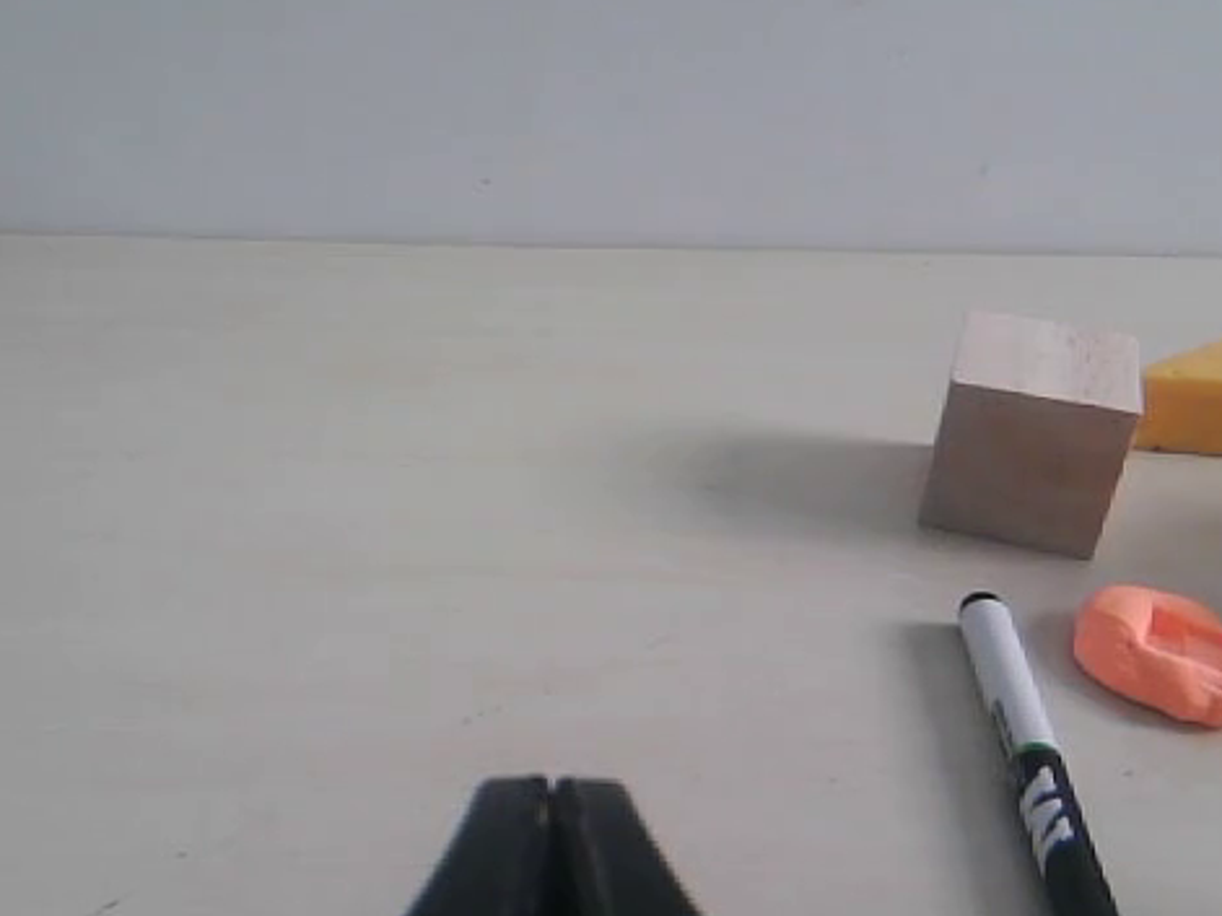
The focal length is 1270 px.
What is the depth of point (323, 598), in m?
0.425
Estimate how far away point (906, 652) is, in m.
0.409
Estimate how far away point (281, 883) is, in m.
0.329
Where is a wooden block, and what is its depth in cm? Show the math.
Location: (1041, 411)
Endpoints: (1013, 541), (1060, 325)
Span in the image = √((1060 − 1013)² + (541 − 325)²) = 221 px
True span ≈ 8.0 cm
Distance = focal length × true span ÷ span in the image = 1270 × 8.0 ÷ 221 = 46.0 cm
